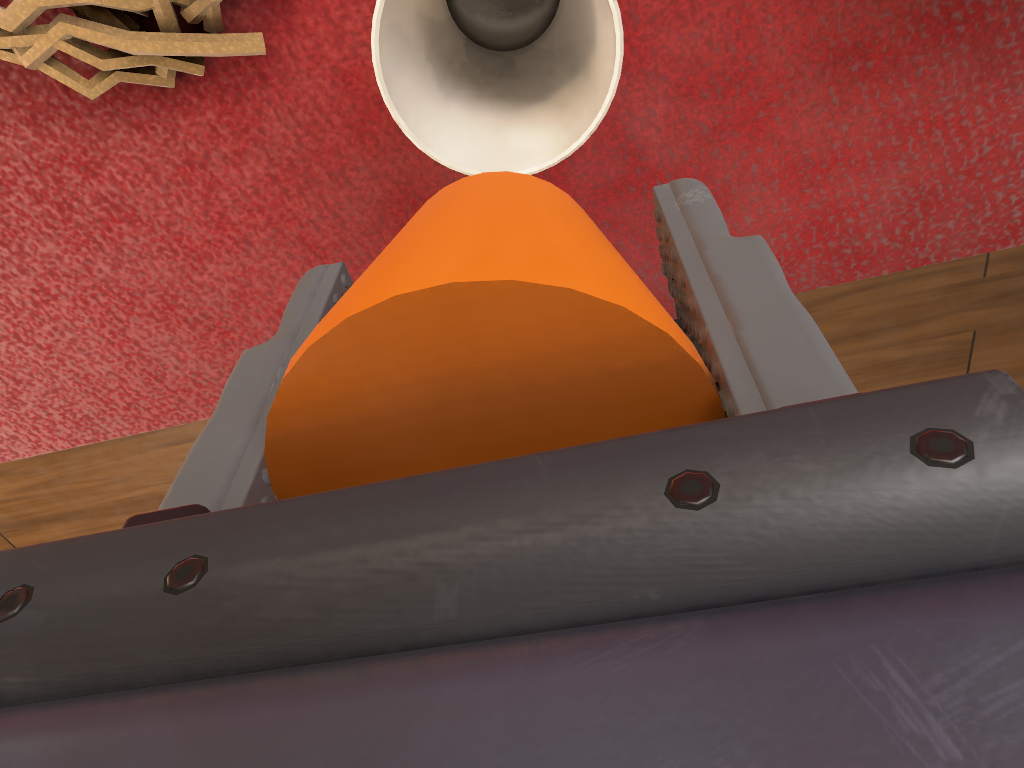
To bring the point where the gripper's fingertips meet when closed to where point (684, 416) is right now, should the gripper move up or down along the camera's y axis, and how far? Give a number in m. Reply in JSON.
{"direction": "down", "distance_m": 0.031}

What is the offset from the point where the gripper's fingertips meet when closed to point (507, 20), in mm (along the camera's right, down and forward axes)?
(-1, -184, 248)

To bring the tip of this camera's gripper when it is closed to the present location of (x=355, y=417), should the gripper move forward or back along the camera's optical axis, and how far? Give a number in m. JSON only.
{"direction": "back", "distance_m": 0.058}

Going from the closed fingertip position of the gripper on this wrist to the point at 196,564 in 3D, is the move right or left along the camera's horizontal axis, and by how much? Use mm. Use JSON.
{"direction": "left", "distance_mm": 30}

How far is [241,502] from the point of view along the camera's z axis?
98mm

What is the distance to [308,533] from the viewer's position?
0.07 metres

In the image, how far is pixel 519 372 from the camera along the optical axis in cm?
9.1

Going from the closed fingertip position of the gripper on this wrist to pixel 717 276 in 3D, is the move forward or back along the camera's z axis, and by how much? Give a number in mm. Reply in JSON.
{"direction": "back", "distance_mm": 45}

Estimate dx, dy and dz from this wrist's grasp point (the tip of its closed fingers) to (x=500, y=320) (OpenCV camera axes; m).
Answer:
(0.000, 0.019, -0.068)

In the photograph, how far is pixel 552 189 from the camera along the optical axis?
136 millimetres

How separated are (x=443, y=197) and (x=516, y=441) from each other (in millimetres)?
55

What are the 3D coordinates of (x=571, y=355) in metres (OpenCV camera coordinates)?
(0.008, -0.004, 0.089)

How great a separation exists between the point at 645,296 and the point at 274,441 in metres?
0.06

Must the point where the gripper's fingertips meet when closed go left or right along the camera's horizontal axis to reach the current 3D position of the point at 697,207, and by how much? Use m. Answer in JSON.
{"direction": "right", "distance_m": 0.036}

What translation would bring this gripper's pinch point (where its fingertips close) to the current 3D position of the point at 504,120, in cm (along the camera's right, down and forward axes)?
(-0.2, -10.1, 18.3)

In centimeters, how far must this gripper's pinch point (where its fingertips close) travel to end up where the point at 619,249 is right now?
35.8

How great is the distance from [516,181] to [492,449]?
0.06 metres

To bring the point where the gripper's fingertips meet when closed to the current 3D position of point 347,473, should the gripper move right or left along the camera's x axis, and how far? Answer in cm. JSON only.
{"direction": "left", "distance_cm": 2.2}

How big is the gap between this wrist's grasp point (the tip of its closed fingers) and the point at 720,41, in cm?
33.8

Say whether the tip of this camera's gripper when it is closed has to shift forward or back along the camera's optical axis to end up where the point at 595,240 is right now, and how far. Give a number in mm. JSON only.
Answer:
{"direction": "back", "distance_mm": 43}
